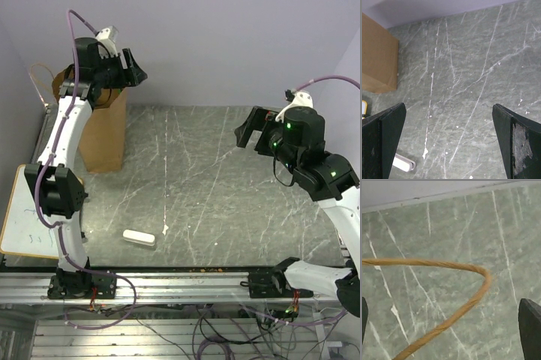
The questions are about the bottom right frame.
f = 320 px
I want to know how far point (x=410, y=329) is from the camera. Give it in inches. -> 18.9 in
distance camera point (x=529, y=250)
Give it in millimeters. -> 630 mm
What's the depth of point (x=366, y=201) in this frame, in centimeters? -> 50.4 cm
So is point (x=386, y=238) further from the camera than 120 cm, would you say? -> No
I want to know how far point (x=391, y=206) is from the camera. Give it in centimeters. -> 53.7 cm
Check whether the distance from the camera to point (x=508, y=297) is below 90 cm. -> Yes
